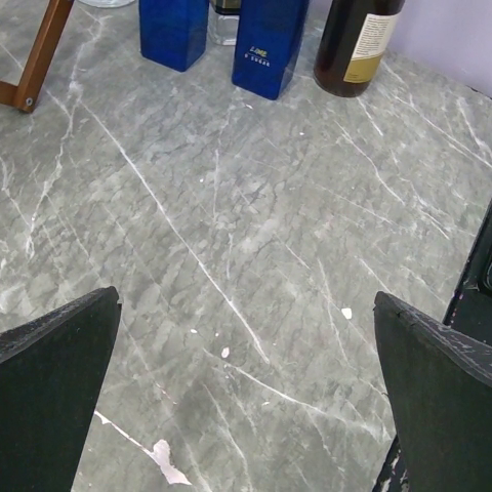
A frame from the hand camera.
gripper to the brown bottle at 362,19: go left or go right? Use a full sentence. The side of the gripper that the brown bottle at 362,19 is on is the right.
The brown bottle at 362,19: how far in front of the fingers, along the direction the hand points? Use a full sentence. The along-axis distance from the fingertips to the brown bottle at 362,19 works out to 15.7 inches.
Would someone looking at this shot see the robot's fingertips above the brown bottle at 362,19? No.
